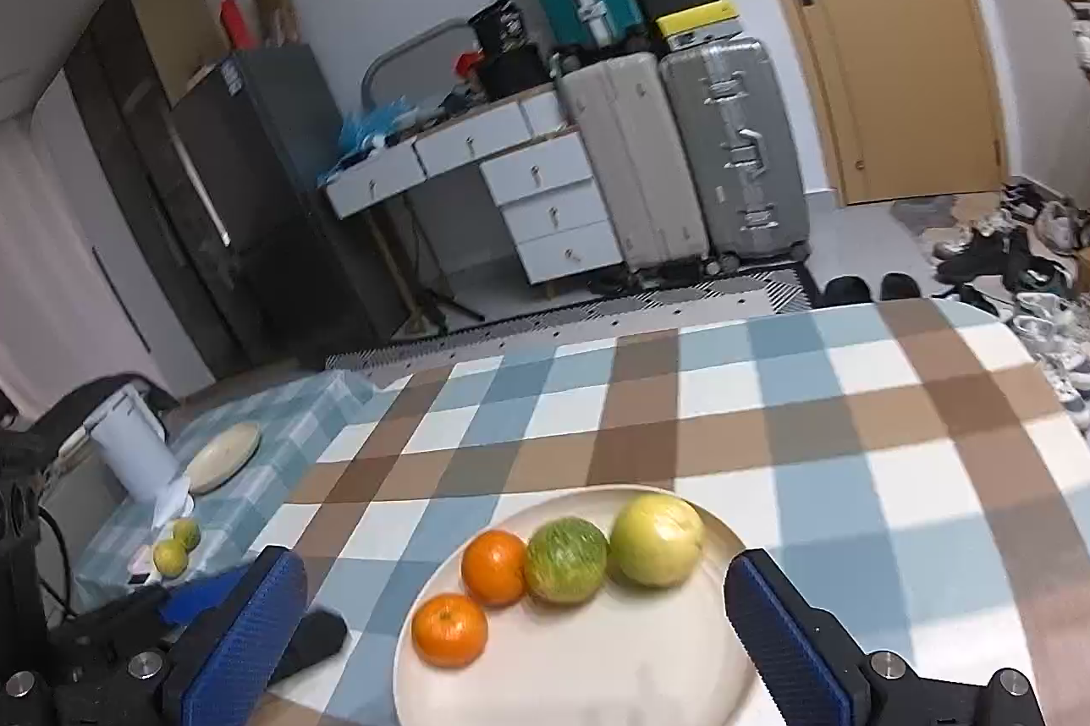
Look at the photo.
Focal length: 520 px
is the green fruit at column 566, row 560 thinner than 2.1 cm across No.
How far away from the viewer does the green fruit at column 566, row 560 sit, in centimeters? 25.8 cm.
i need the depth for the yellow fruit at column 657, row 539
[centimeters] 24.4 cm.
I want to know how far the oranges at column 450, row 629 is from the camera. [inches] 10.2 in.
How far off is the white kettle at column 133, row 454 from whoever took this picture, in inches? 35.0 in.
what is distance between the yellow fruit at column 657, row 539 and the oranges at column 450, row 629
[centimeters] 11.8 cm.
